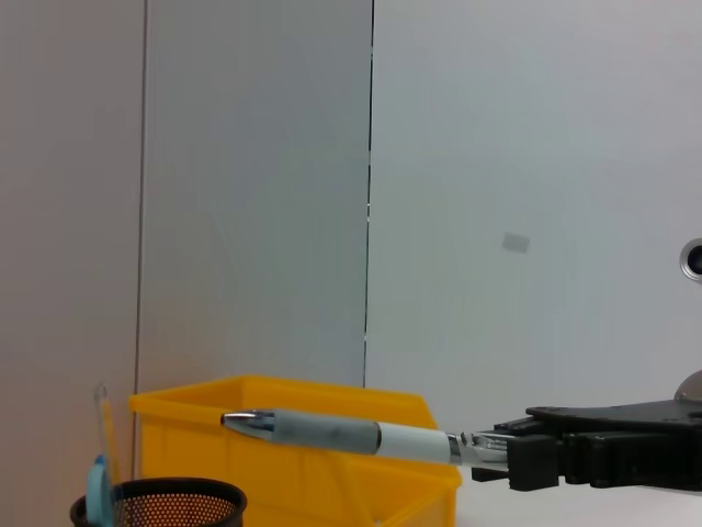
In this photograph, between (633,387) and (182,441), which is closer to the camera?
(182,441)

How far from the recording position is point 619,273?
0.760m

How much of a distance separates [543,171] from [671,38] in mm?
194

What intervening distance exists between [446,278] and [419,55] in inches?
11.50

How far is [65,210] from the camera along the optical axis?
0.480 m

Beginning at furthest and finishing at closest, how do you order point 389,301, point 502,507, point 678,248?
point 389,301
point 678,248
point 502,507

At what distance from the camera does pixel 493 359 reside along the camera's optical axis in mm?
819

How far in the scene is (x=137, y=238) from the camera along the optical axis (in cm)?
53.8

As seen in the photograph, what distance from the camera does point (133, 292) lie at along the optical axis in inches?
21.02

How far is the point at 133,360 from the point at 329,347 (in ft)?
1.035

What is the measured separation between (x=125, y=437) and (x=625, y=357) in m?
0.537

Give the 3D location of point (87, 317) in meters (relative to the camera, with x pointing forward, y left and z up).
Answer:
(0.496, 0.189, -0.038)

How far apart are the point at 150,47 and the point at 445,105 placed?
419mm

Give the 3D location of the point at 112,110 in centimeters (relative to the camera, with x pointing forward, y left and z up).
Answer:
(51.7, 17.7, 12.0)

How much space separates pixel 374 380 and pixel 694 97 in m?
0.502

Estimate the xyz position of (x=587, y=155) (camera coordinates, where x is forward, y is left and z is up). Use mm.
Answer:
(779, -283, 129)

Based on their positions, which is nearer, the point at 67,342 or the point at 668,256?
the point at 67,342

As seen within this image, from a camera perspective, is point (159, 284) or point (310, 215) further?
point (310, 215)

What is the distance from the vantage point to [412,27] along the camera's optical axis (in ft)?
2.880

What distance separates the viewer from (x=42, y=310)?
1.521 ft

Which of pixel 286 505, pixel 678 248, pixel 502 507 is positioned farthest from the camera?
pixel 678 248

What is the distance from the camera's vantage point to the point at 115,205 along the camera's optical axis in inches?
20.42

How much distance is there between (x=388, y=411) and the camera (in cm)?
54.0
